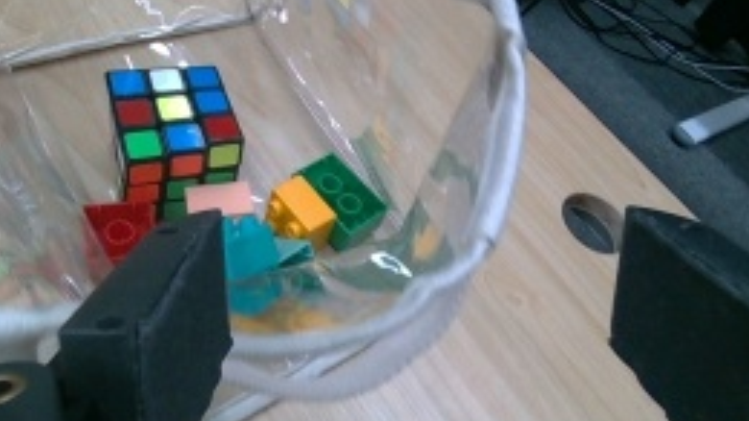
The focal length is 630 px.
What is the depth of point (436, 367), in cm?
32.5
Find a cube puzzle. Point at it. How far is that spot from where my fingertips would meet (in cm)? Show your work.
Where the fingertips would meet: pixel (417, 241), depth ≈ 11.2 cm
Cube puzzle: pixel (180, 139), depth ≈ 28.9 cm
Forward = object depth - fingertip depth = 28.9 - 11.2 = 17.7 cm
Right of the fingertips ≈ -9.6 cm
Down from the fingertips ≈ -3.6 cm
Straight-line distance = √(forward² + right² + down²) = √(17.7² + (-9.6)² + (-3.6)²) = 20.5 cm
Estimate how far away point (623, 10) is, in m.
1.88
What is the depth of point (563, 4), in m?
1.82
